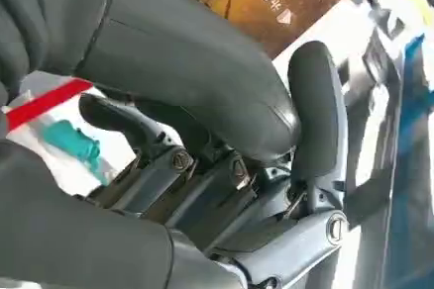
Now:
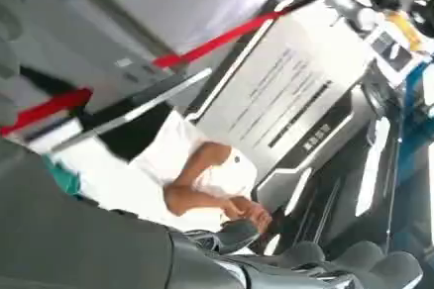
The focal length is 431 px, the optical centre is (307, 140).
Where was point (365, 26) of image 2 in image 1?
[381, 0]
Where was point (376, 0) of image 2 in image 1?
out of view
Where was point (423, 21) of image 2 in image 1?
out of view
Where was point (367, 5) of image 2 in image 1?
out of view
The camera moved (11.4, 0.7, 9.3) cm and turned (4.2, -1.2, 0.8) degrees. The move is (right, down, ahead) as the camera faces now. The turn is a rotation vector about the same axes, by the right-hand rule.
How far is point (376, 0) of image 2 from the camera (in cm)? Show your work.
Match in image 1: out of view, so can't triangulate
Depth ≈ 187.3 cm
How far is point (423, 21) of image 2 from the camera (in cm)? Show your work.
Match in image 1: out of view, so can't triangulate
Depth ≈ 197.1 cm
